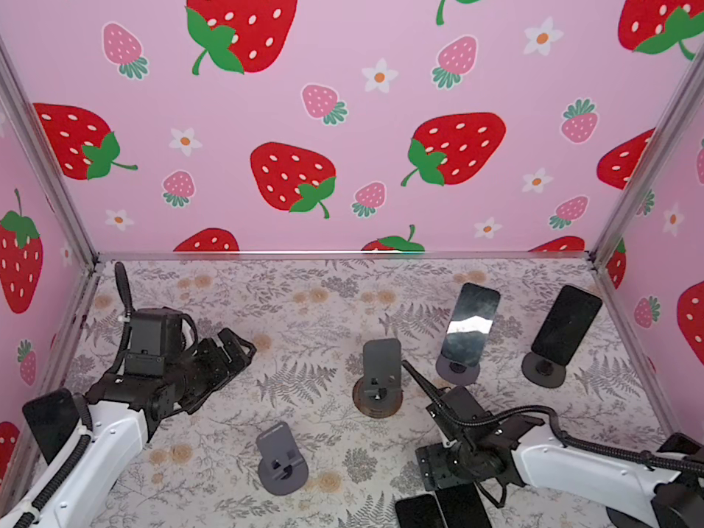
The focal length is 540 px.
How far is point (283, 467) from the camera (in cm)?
86.3
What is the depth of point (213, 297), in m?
1.166
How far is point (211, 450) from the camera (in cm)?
93.8
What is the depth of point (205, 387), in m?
0.751
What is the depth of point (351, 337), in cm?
109.8
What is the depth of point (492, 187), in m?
1.133
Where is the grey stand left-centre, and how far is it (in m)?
(283, 470), 0.859 m
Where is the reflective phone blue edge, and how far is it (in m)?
(468, 339), 0.973 m
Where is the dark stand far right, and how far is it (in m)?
(545, 372), 1.038 m
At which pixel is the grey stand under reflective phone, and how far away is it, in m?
(456, 372), 1.039 m
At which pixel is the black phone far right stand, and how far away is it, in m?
(572, 313), 0.934 m
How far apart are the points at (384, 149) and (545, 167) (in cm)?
33.9
